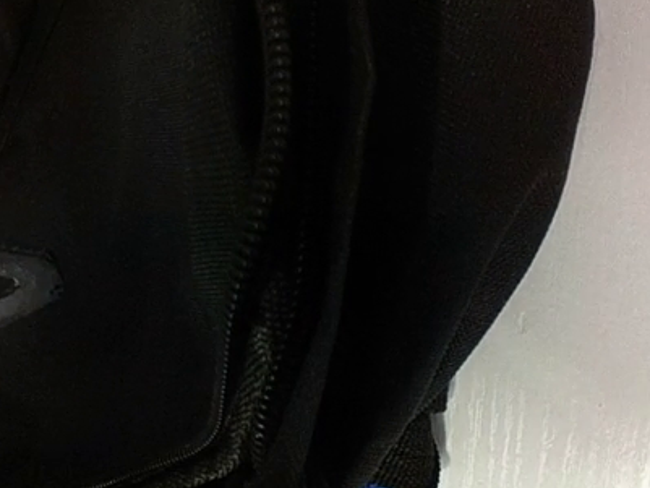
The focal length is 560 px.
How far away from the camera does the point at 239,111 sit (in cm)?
12.1

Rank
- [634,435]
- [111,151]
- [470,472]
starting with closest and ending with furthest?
[634,435] < [470,472] < [111,151]

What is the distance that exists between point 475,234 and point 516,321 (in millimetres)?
24

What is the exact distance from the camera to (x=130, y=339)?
17.2 centimetres

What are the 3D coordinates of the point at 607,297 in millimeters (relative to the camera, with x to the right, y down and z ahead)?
(60, 12, 108)

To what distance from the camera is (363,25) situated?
0.371 ft

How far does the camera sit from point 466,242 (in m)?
0.12

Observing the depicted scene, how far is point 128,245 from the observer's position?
0.17m

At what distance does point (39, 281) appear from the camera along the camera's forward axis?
0.489 feet

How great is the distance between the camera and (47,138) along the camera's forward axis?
0.20 m

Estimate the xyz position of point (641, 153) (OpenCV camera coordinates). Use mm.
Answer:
(63, -17, 99)

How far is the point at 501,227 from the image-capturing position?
0.369 feet

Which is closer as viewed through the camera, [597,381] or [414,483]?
[597,381]

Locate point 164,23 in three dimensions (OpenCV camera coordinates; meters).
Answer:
(-0.047, -0.065, 0.152)

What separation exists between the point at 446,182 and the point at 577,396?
0.187 ft

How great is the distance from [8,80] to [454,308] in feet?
0.65

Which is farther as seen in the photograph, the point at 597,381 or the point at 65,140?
the point at 65,140

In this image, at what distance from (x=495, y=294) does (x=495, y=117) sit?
0.04 metres

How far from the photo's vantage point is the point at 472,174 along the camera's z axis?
11.4cm

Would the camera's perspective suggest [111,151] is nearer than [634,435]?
No

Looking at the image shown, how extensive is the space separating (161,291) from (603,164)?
0.13 metres

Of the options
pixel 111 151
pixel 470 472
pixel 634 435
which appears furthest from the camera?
pixel 111 151

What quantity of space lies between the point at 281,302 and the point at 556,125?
0.224ft
